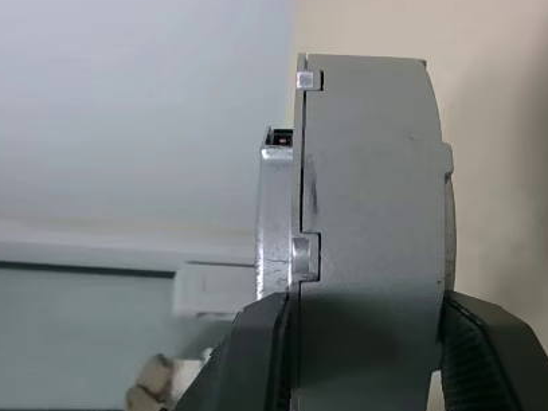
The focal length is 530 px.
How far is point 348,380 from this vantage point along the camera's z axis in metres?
0.092

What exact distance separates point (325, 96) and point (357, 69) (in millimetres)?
11

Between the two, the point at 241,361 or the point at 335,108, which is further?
the point at 335,108

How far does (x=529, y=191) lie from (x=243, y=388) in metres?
0.148

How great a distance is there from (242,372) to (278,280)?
3.6 cm

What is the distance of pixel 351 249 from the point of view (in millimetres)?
88

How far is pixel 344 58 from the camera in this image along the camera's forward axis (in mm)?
111

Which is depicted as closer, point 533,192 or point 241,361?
point 241,361

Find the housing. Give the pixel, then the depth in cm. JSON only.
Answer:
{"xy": [367, 250], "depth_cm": 8.8}

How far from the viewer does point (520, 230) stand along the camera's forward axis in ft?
0.590

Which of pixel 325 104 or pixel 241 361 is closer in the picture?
pixel 241 361

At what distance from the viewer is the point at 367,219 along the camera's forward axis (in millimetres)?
89

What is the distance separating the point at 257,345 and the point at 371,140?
44 millimetres

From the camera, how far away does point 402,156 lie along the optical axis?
9.4 cm

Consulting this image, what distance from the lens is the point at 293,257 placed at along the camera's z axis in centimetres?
9.0

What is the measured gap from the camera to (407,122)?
9.8cm

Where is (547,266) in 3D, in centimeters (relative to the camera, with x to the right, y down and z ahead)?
(8.9, 2.0, 16.4)

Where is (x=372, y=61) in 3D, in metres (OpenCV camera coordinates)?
(0.021, -0.030, 0.110)

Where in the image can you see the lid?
(281, 235)
